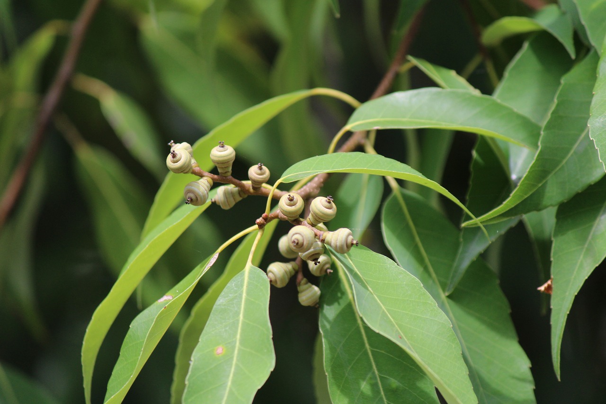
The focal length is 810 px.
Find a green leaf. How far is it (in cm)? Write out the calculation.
Location: (361, 168)
Opposite edges: (292, 164), (473, 215)
Apparent size = sqrt((473 - 292)^2 + (215 - 164)^2) = 188 px
Real size ≈ 7.0 cm
Distance from the camera = focal length * real size / apparent size = 810 * 7.0 / 188 = 30.2 cm
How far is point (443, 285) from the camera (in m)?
0.353
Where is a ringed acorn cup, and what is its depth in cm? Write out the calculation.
Location: (339, 239)
Opposite edges: (322, 237), (357, 243)
Apparent size = sqrt((357 - 322)^2 + (243 - 237)^2) = 36 px
Real size ≈ 1.4 cm
Distance from the camera = focal length * real size / apparent size = 810 * 1.4 / 36 = 31.5 cm
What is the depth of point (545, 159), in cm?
32.5
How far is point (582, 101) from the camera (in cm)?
33.6
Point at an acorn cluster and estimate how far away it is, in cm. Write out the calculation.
Location: (289, 210)
Opposite edges: (171, 140), (329, 261)
Apparent size = sqrt((329 - 171)^2 + (261 - 140)^2) = 199 px
Real size ≈ 7.7 cm
Distance from the camera = focal length * real size / apparent size = 810 * 7.7 / 199 = 31.3 cm
